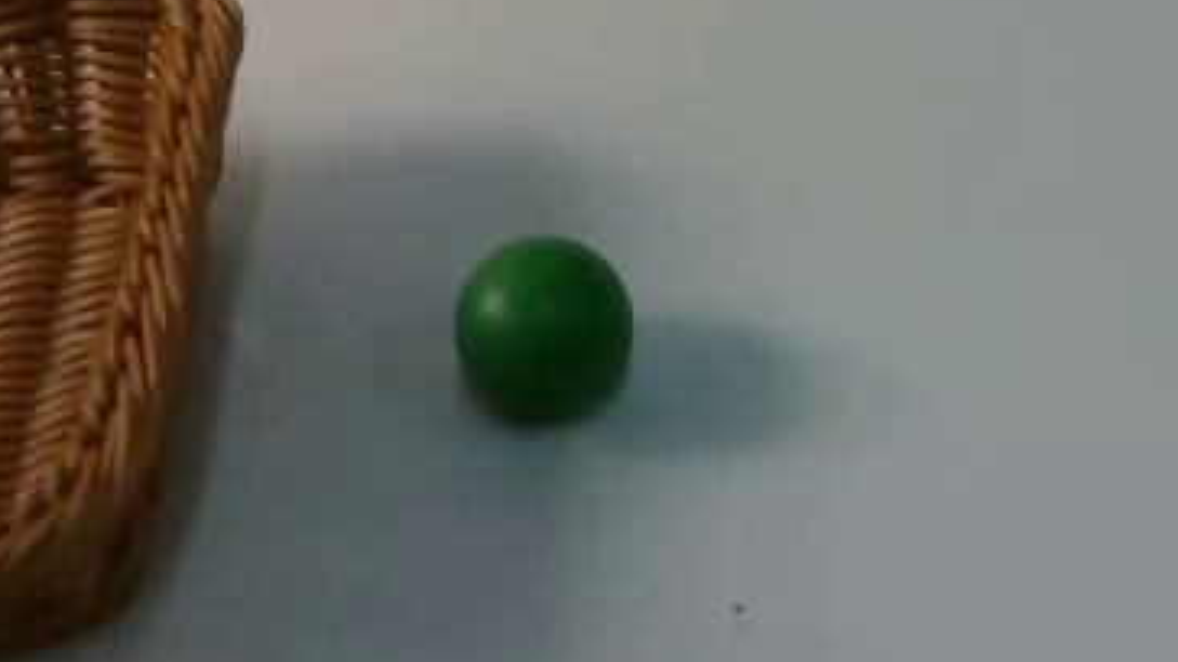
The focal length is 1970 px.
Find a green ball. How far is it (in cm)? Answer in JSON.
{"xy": [546, 319], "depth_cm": 47.0}
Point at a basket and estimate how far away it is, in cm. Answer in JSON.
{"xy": [27, 108], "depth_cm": 53.3}
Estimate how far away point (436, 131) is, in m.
0.568
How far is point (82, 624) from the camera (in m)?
0.453
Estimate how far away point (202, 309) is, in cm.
52.4
